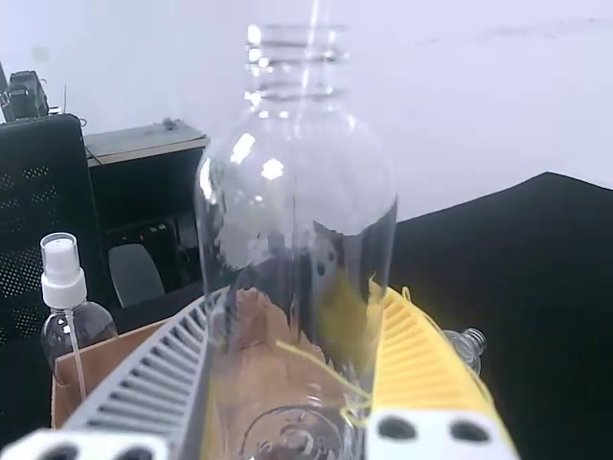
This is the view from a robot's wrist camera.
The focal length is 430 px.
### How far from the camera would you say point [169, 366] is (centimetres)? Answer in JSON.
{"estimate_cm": 9.3}

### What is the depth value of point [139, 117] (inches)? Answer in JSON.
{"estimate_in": 69.7}

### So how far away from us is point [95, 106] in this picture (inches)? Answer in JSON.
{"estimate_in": 68.9}

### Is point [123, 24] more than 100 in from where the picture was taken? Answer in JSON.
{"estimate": false}

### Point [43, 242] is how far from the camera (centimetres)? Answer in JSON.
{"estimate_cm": 24.3}

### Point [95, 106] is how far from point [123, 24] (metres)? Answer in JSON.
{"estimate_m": 0.337}

